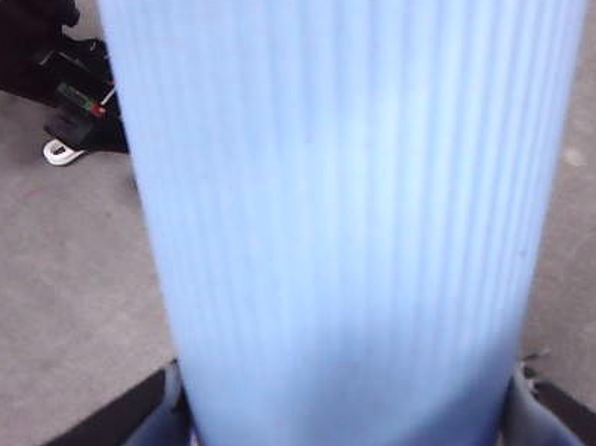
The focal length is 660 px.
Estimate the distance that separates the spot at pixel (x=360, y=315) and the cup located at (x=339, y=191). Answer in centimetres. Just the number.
1.9

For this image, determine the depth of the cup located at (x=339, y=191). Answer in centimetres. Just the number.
7.8

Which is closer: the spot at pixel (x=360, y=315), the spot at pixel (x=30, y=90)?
spot at pixel (x=360, y=315)

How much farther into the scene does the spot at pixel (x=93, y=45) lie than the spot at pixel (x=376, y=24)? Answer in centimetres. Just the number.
34.7

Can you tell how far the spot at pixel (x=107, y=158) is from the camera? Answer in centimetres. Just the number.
44.6

